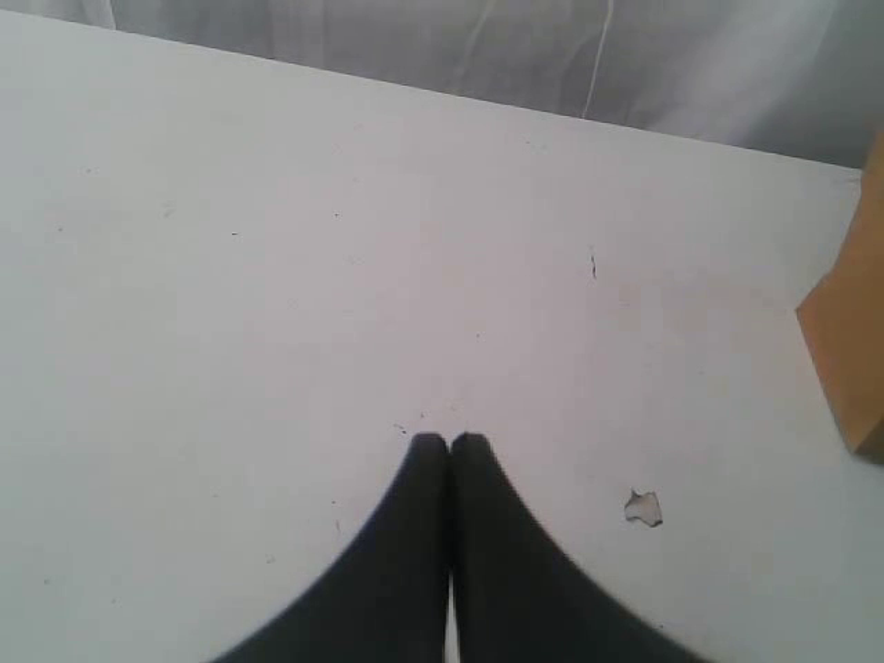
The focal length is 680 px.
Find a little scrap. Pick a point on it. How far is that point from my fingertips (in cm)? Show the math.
Where the fingertips would meet: at (449, 482), depth ≈ 12.0 cm
Little scrap: at (642, 507), depth ≈ 36.4 cm
Forward = object depth - fingertip depth = 36.4 - 12.0 = 24.4 cm
Right of the fingertips ≈ 10.6 cm
Down from the fingertips ≈ 7.8 cm
Distance = √(forward² + right² + down²) = √(24.4² + 10.6² + 7.8²) = 27.7 cm
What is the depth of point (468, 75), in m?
0.817
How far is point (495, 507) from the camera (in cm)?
9.0
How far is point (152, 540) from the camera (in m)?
0.315
